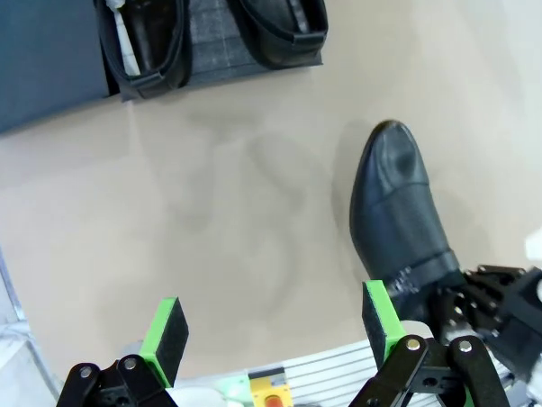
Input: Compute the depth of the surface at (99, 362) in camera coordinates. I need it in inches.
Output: 16
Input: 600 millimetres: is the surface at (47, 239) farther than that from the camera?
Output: no
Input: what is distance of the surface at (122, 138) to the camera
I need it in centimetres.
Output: 36
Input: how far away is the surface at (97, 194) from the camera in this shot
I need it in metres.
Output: 0.37
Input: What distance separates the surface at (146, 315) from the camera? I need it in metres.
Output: 0.40
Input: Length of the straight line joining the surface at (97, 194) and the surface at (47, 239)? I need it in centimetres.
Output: 10
